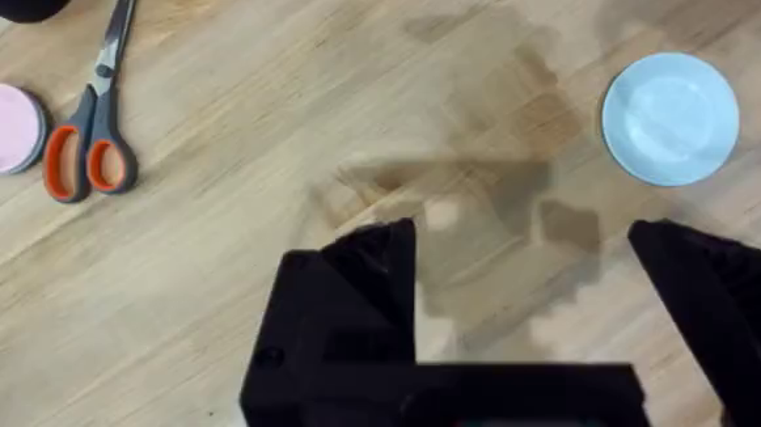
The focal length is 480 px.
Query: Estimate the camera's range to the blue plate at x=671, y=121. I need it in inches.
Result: Roughly 16.2 inches.
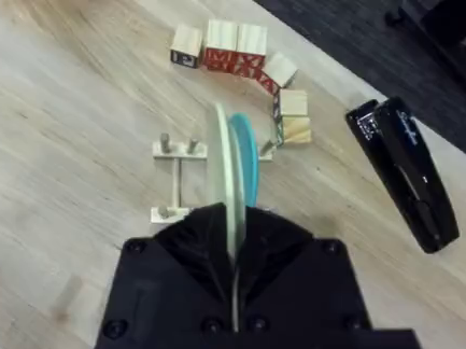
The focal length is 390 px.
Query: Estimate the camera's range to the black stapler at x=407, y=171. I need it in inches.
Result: Roughly 16.4 inches.
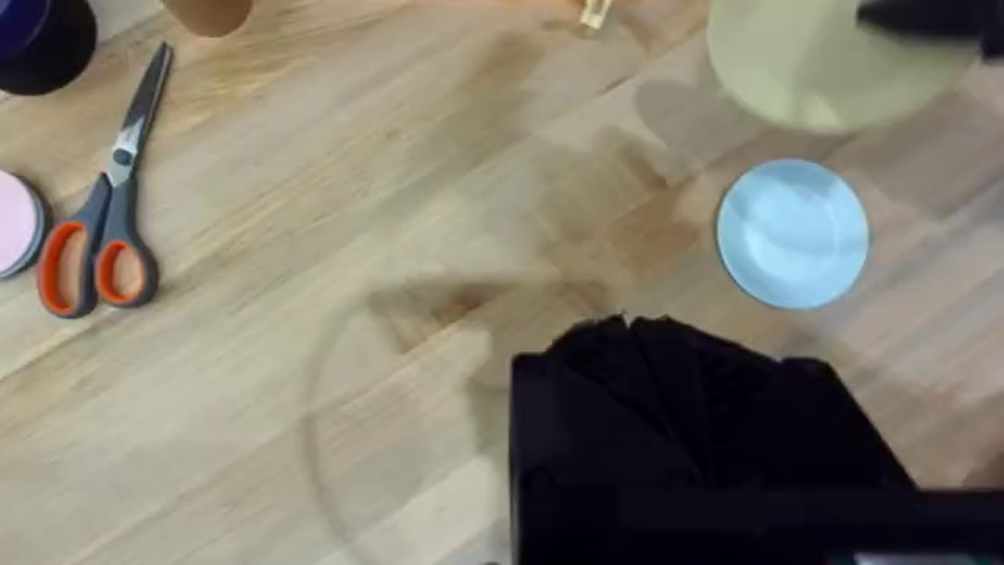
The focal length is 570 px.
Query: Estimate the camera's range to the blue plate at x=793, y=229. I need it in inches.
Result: Roughly 17.0 inches.
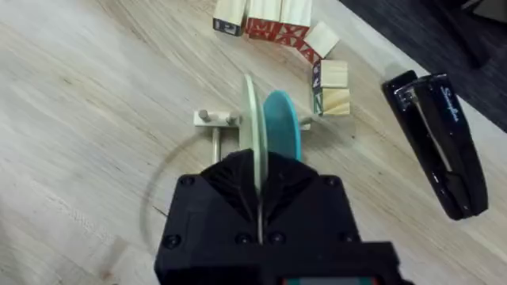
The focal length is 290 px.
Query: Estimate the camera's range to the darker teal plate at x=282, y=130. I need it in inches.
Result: Roughly 9.4 inches.
